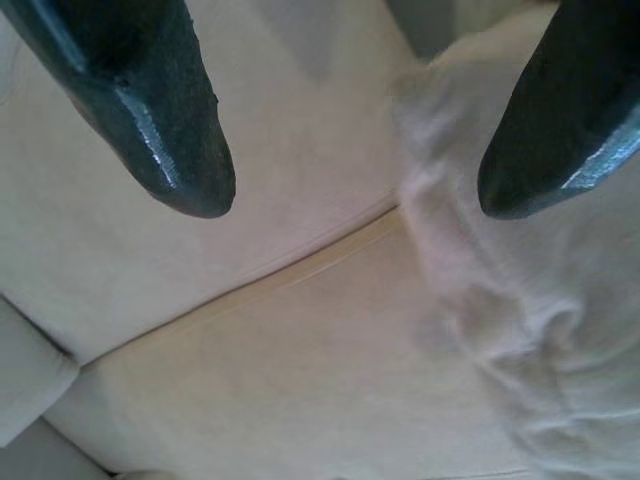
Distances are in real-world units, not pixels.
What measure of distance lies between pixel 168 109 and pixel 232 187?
0.141 feet

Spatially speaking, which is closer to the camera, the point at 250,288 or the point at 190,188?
the point at 190,188

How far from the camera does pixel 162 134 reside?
6.3 cm

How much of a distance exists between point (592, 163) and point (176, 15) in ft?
0.236

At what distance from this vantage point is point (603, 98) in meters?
0.061

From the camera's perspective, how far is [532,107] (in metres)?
0.085

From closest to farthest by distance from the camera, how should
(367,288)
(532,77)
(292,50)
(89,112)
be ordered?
(89,112)
(532,77)
(292,50)
(367,288)

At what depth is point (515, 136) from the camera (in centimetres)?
9.2

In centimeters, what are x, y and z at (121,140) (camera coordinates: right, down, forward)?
(-3.1, -1.5, 6.3)

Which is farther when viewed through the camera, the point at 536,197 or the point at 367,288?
the point at 367,288

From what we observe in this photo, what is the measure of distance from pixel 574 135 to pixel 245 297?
0.348m

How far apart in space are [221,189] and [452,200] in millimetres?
62

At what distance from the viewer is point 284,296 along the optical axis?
1.176 ft

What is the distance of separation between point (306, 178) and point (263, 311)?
0.153m

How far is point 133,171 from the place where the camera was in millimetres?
70

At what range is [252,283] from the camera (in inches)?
14.95

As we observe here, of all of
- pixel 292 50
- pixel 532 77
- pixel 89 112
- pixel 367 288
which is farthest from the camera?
pixel 367 288

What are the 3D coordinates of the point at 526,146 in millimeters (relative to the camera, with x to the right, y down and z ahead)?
(44, -19, 86)

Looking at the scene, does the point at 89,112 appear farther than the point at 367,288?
No

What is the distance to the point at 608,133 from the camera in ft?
0.206

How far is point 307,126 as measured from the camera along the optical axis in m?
0.263

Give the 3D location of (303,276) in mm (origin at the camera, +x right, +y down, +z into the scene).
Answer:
(-14, 34, 337)
